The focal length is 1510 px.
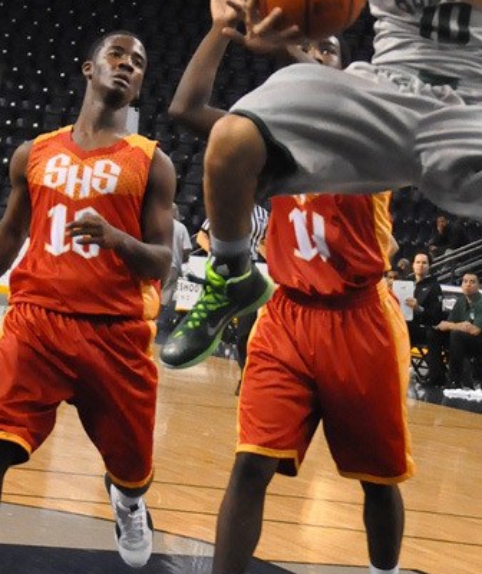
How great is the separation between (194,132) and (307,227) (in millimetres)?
432

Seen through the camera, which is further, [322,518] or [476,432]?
[476,432]

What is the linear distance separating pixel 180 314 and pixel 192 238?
1680mm

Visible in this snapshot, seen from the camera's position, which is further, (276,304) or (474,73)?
(276,304)

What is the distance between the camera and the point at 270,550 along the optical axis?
585 centimetres

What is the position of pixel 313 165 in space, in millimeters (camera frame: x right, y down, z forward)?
(153, -257, 3188)

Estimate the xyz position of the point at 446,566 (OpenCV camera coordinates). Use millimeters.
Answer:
(805, 1090, 5913)

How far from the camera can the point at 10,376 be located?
168 inches

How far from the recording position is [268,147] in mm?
3160

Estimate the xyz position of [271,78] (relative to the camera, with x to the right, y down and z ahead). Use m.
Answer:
(0.07, -0.46, 3.34)

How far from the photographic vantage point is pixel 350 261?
414cm

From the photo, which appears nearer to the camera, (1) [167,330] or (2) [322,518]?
(2) [322,518]

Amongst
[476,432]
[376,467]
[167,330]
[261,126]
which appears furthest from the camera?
[167,330]

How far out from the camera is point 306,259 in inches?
163

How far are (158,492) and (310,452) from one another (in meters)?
2.35

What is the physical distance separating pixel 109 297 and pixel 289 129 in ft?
4.79

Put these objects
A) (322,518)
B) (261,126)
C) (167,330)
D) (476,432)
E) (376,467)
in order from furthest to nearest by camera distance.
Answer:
(167,330)
(476,432)
(322,518)
(376,467)
(261,126)

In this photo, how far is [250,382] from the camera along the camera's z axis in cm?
411

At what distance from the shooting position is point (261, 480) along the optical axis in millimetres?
3966

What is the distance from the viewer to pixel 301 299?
4165 millimetres

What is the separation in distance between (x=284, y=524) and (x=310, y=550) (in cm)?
54

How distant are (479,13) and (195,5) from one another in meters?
20.2

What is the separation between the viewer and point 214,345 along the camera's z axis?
3.62 meters
